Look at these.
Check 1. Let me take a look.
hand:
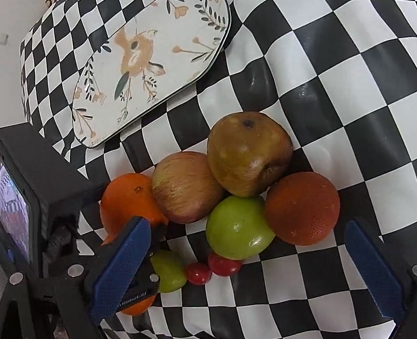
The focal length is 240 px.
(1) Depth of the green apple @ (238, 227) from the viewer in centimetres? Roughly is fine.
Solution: 19 cm.
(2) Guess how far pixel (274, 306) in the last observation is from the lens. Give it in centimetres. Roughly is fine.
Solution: 20 cm.
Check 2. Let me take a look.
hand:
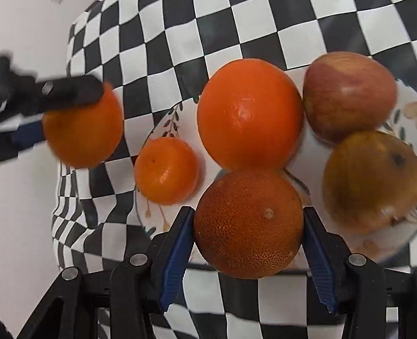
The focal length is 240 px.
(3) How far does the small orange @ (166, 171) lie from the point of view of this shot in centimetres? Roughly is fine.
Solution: 21 cm.
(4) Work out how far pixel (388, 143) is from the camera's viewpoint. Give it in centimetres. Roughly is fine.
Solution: 10 cm.
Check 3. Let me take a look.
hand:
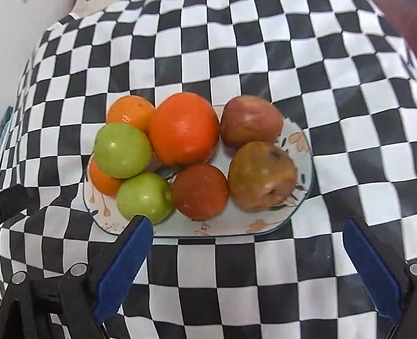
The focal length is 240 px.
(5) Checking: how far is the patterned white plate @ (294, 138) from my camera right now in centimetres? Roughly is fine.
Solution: 26 cm.
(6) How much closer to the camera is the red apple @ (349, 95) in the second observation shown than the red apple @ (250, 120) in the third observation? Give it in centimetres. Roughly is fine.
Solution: 11 cm.
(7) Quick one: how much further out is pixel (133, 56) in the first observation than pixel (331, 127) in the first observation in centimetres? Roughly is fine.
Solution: 14 cm.
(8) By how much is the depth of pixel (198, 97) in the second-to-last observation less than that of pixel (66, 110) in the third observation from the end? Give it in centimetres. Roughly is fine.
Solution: 12 cm.
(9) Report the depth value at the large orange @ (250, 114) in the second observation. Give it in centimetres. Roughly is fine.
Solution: 15 cm.
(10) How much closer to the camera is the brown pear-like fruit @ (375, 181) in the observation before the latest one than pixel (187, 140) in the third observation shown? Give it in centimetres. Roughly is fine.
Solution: 14 cm.
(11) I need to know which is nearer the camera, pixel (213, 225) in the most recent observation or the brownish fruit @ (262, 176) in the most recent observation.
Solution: The brownish fruit @ (262, 176) in the most recent observation.
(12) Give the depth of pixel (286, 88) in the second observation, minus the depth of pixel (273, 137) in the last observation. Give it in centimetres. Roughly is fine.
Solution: -10 cm.
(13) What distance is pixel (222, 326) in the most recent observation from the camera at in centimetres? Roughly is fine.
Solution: 22 cm.
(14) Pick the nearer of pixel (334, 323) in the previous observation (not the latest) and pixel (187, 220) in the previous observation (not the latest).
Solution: Pixel (187, 220) in the previous observation (not the latest).
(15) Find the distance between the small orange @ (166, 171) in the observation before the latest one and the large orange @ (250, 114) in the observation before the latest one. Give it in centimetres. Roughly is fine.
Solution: 9 cm.
